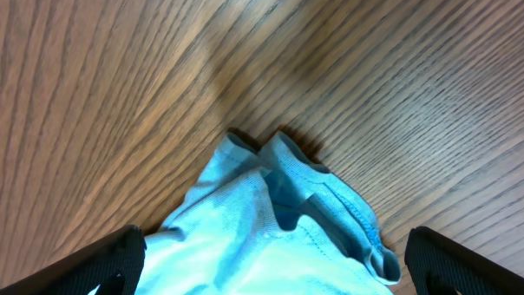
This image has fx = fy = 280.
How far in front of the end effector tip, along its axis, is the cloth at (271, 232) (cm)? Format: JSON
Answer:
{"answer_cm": 5.3}
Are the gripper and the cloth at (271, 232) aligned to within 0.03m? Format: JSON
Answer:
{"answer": false}
